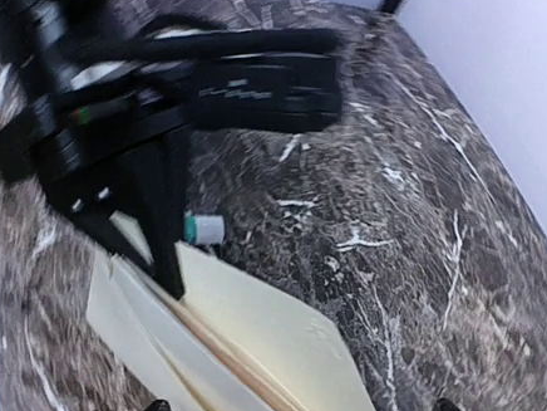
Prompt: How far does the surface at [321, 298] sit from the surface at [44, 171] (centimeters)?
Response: 27.6 centimeters

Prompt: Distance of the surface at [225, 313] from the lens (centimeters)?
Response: 19.7 centimeters

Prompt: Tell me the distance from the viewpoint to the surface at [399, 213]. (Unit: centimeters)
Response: 46.4 centimeters

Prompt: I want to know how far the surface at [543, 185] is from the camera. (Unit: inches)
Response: 22.4 inches

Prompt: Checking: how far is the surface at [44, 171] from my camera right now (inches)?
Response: 5.7 inches

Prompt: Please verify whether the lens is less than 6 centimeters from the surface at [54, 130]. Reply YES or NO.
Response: NO

